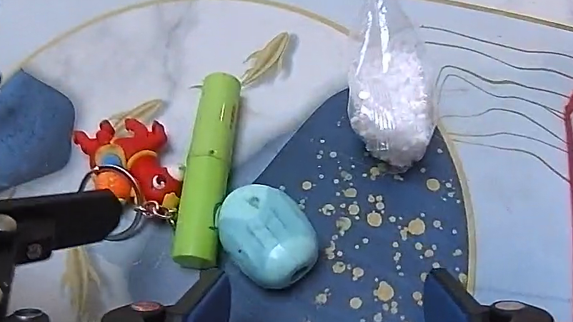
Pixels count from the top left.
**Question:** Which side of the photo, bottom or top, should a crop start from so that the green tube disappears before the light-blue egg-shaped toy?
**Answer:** top

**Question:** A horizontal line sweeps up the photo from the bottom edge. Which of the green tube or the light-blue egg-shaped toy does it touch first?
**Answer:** the light-blue egg-shaped toy

